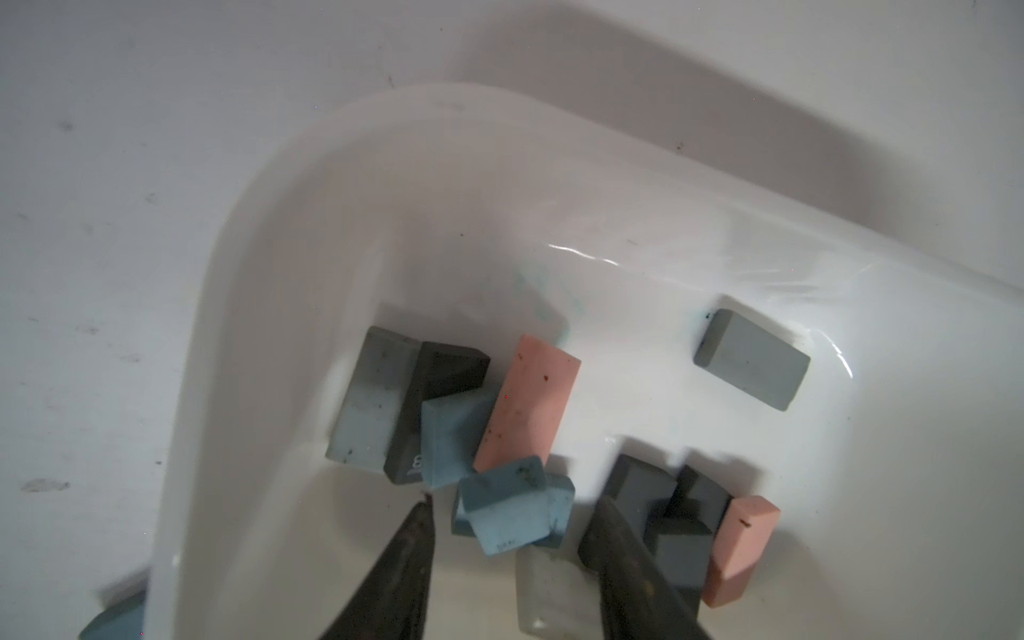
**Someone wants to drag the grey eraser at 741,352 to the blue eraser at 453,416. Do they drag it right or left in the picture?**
Left

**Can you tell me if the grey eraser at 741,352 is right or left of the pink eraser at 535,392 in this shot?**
Right

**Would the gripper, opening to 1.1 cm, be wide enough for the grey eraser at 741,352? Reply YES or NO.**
NO

